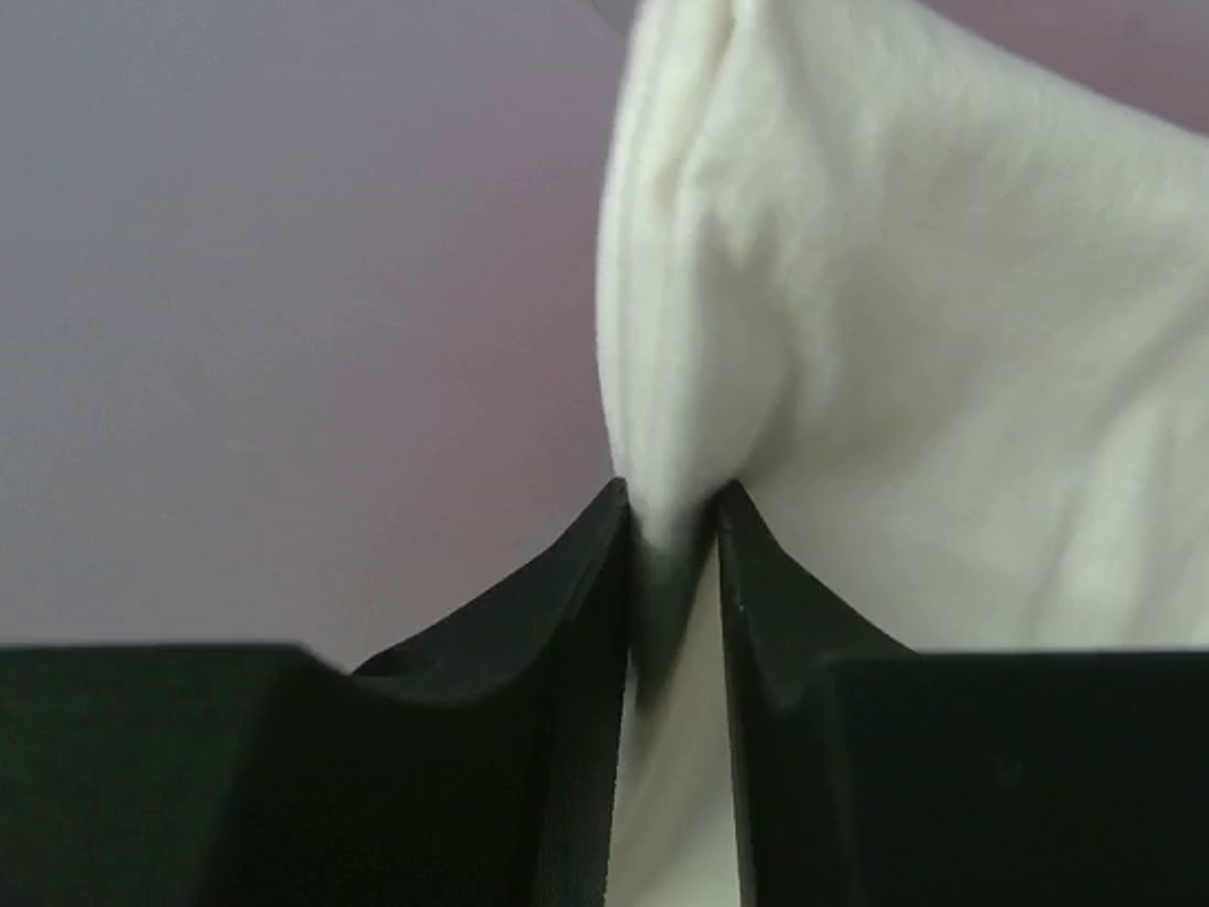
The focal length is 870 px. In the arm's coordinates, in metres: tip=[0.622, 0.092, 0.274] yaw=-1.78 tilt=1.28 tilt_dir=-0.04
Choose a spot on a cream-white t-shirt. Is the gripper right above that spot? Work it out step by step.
Cream-white t-shirt: at (992, 357)
Going straight down, the gripper lands at: (673, 497)
Offset right in the image ≈ 0.041 m
Offset up in the image ≈ 0.048 m
Image right, in the arm's axes = (cos(yaw), sin(yaw)) = (cos(-1.78), sin(-1.78)) = (-0.208, -0.978)
Image up, in the arm's axes = (-sin(yaw), cos(yaw)) = (0.978, -0.208)
Move = offset right * image right + offset up * image up = 0.041 * (-0.208, -0.978) + 0.048 * (0.978, -0.208) = (0.038, -0.050) m
New position = tip + move = (0.622, 0.092) + (0.038, -0.050) = (0.660, 0.042) m
Length of the move = sqrt(0.038^2 + (-0.050)^2) = 0.063 m
Lined up (within 0.02 m)? 0.063 >= 0.02, so no
